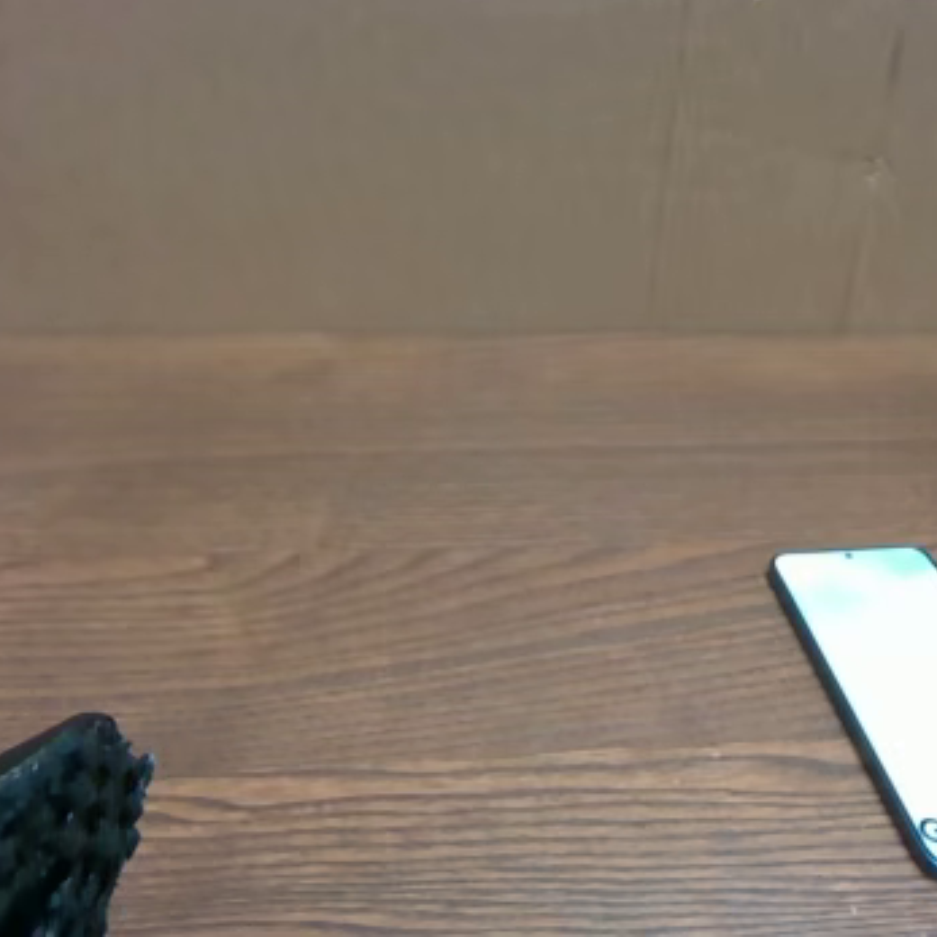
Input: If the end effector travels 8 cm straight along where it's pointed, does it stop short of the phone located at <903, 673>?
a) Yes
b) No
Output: a)
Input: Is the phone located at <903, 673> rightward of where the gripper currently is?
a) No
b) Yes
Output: b)
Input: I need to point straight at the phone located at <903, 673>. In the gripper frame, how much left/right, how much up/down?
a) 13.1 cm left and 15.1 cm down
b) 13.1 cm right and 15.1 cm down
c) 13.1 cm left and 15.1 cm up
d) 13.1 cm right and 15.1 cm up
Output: b)
